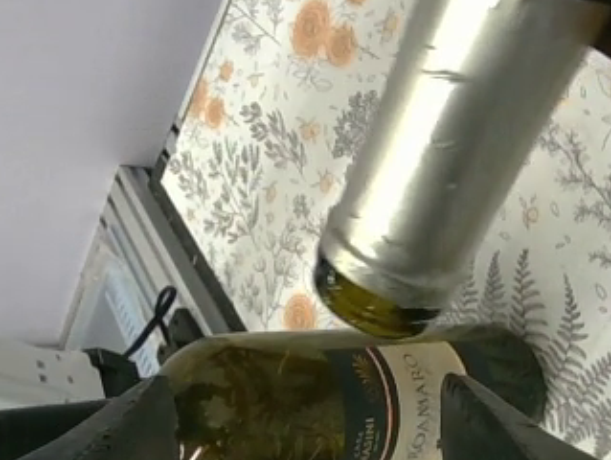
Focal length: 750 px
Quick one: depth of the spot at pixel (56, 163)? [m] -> Close to 0.805 m.
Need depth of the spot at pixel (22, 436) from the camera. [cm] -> It's roughly 25.0 cm from the lens.
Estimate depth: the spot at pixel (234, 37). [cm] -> The depth is 66.8 cm.
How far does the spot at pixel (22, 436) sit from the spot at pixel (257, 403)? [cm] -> I'd say 8.7 cm.
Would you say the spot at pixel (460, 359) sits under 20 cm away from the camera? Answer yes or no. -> no
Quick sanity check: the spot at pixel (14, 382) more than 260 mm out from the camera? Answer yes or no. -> yes
